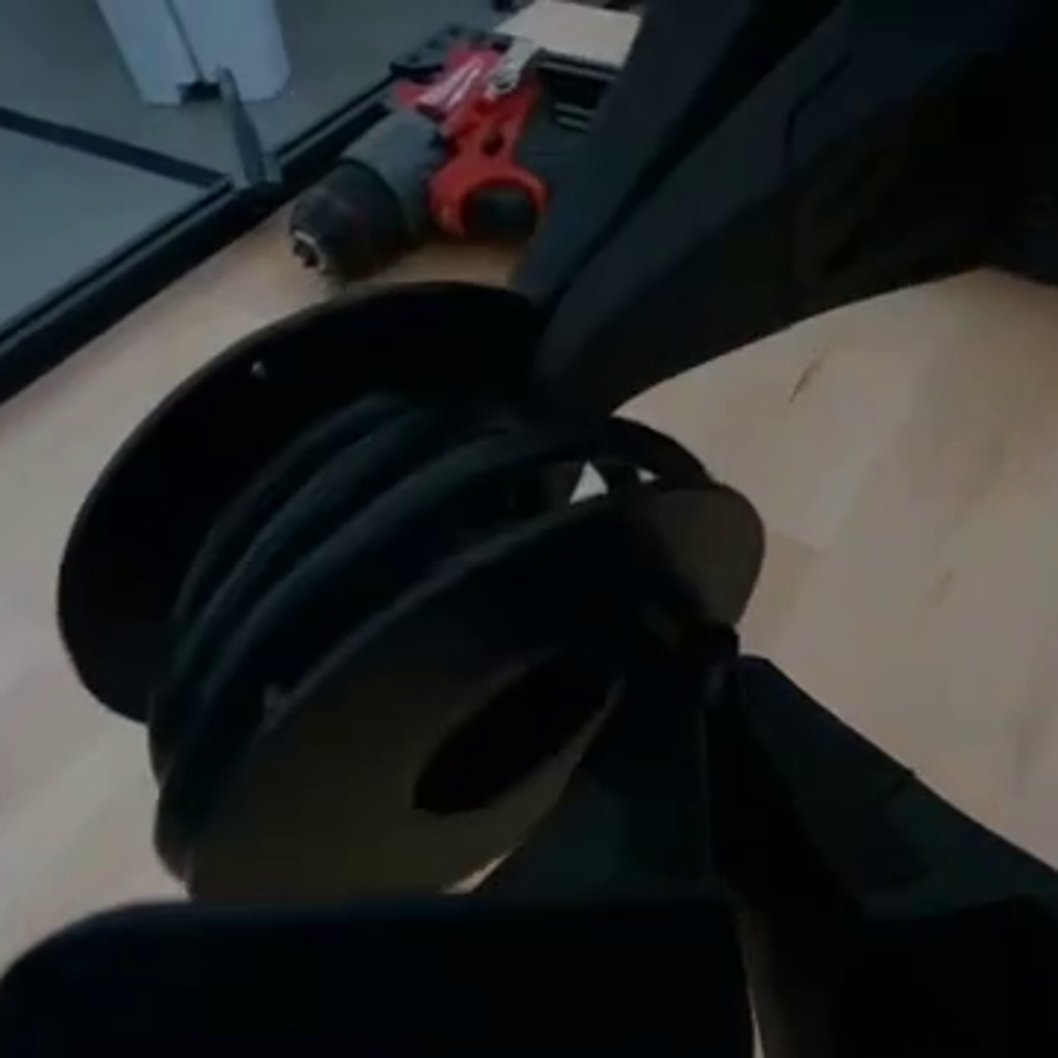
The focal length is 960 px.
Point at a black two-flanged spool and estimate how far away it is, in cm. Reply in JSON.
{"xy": [371, 621], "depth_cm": 8.8}
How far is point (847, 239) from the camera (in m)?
0.113
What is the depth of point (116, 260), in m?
0.446
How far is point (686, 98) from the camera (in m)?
0.111
